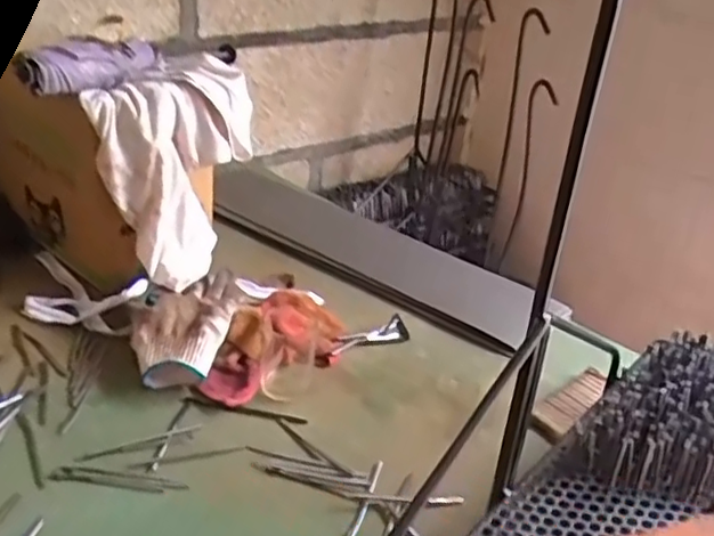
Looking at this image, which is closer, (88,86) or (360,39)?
(88,86)

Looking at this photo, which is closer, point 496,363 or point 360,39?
point 496,363

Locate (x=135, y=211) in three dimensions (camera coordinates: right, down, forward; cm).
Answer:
(-25.0, -6.4, 82.0)

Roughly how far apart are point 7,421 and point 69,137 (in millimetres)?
353

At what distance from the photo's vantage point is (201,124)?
2.750 feet

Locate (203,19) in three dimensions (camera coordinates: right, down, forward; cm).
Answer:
(-30.7, -49.7, 145.4)

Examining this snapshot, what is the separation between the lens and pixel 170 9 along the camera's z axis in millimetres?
1182

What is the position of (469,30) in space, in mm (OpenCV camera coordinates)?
(225, -476, 1453)

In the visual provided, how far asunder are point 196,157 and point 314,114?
85.4 cm

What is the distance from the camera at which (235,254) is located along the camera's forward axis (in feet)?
3.216

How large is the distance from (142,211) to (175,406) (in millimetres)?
234

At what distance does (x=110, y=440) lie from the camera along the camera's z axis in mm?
673

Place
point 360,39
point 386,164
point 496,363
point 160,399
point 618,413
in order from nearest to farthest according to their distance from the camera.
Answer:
point 618,413, point 160,399, point 496,363, point 360,39, point 386,164

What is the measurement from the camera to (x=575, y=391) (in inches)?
30.49

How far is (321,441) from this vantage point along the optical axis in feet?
2.265

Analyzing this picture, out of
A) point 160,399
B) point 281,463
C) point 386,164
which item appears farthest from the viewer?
point 386,164

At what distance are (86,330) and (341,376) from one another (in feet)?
0.963

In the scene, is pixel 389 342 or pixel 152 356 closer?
pixel 152 356

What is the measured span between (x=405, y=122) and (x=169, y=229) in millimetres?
959

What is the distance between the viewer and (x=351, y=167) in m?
1.614

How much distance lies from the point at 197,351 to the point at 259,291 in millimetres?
147

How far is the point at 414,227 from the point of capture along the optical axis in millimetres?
1541

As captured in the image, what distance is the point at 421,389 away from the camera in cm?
78.9
